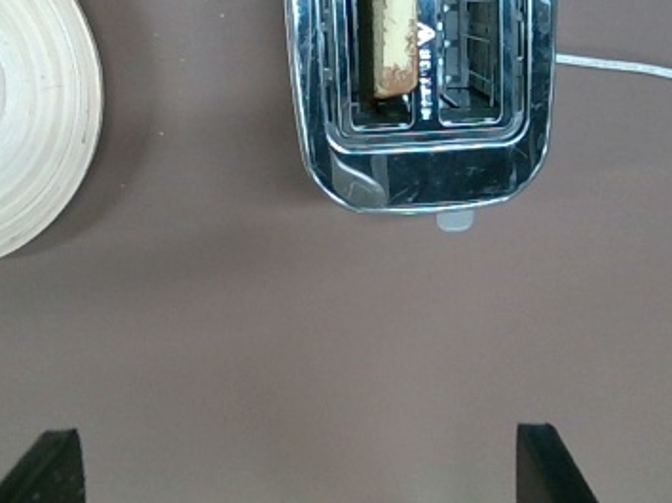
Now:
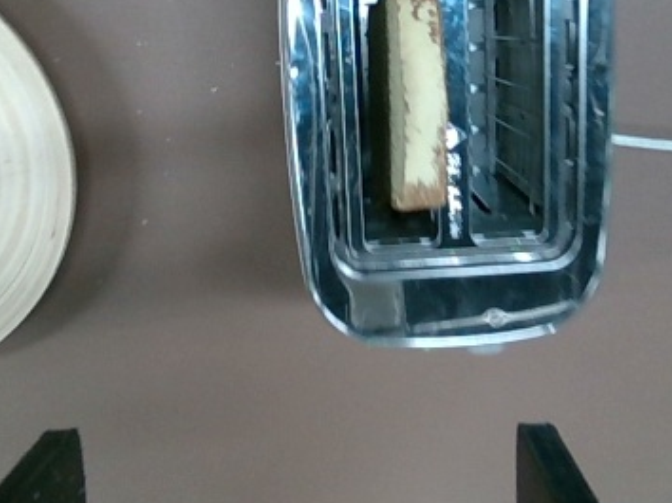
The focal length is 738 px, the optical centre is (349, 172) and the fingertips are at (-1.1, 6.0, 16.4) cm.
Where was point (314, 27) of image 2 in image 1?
out of view
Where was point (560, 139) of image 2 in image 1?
[513, 38]
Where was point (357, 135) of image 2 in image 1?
[346, 37]
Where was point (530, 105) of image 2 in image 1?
[491, 16]
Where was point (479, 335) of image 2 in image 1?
[447, 202]
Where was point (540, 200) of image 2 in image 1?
[497, 94]
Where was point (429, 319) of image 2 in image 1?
[406, 191]
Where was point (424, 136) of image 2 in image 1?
[398, 26]
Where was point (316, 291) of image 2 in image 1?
[312, 168]
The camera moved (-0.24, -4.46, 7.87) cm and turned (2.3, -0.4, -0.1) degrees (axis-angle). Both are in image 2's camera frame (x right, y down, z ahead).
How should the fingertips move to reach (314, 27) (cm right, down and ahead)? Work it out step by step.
Same point in image 1: out of view, so can't triangulate
Estimated depth ≈ 33.5 cm
Right of the camera = (x − centre x) × depth ÷ focal length = (314 − 349) × 33.5 ÷ 738 = -1.6 cm
Down from the camera = (y − centre y) × depth ÷ focal length = (27 − 172) × 33.5 ÷ 738 = -6.6 cm
From the fingertips = (right, down, depth) − fingertips = (-1.6, -6.6, 33.5) − (-1.1, 6.0, 16.4) = (-0.5, -12.6, 17.1) cm
Is that point where the fingertips would close? no
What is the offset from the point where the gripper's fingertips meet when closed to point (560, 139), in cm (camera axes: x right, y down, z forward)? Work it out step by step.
Same point in image 1: (513, 38)
Lens distortion: small
With the camera's turn undone = (513, 38) rotated by (-2.3, 0.4, 0.1) degrees = (518, 68)
Parallax in y = 68 − 139 = -71 px
Pixels from centre = 68 − 172 = -104 px
Depth = (focal length × move down − pixels from centre × move ahead) ÷ parallax = (738 × (-4.46) − (-104) × 7.87) ÷ (-71) = (-3291.48 − (-818.48)) ÷ (-71) = -2473 ÷ (-71) = 34.8 cm
Right of the camera = (x − centre x) × depth ÷ focal length = (560 − 349) × 34.8 ÷ 738 = 9.9 cm
Down from the camera = (y − centre y) × depth ÷ focal length = (139 − 172) × 34.8 ÷ 738 = -1.6 cm
From the fingertips = (right, down, depth) − fingertips = (9.9, -1.6, 34.8) − (-1.1, 6.0, 16.4) = (11.0, -7.6, 18.4) cm
Is that point where the fingertips would close? no
